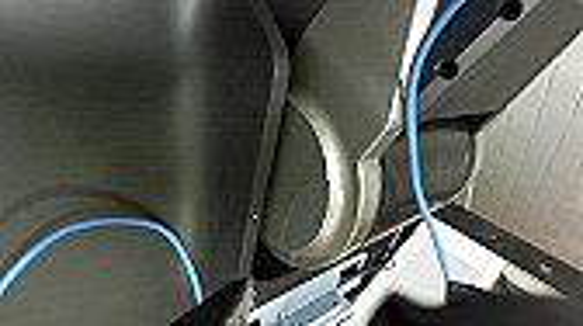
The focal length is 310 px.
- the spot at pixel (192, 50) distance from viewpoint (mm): 167
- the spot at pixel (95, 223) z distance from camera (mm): 162
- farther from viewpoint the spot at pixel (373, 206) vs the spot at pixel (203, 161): spot at pixel (203, 161)
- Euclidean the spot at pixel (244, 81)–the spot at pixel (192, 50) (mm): 33
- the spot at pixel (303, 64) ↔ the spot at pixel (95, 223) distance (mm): 139
